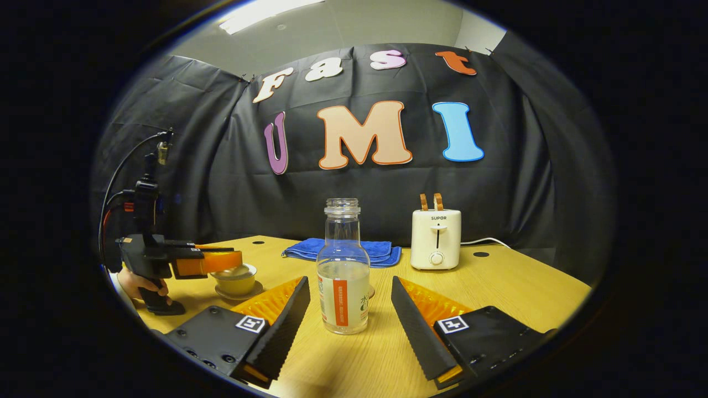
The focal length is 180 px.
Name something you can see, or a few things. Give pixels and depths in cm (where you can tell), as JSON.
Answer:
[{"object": "beige ceramic teacup", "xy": [237, 283], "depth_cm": 20.3}, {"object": "clear uncapped water bottle", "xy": [343, 276]}]

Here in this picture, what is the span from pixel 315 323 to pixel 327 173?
57.8cm

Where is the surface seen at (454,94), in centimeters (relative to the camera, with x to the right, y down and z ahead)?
(39.1, -48.8, 47.9)

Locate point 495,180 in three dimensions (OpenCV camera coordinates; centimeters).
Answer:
(49.3, -9.2, 46.7)

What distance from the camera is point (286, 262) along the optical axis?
1.475ft

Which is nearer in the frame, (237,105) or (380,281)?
(380,281)

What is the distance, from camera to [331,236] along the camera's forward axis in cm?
17.3

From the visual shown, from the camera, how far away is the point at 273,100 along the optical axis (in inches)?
29.39

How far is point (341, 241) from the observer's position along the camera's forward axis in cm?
17.0

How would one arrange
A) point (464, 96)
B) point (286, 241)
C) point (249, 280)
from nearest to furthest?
point (249, 280), point (464, 96), point (286, 241)

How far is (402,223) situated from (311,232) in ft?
1.22

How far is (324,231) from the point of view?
0.70 m

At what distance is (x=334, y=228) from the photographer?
17.2 centimetres

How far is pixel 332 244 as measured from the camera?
0.562ft

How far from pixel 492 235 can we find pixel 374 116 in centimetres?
66.8

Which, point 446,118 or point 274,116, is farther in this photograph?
point 274,116

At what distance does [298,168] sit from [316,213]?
0.23 m

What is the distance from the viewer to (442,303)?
0.09 metres
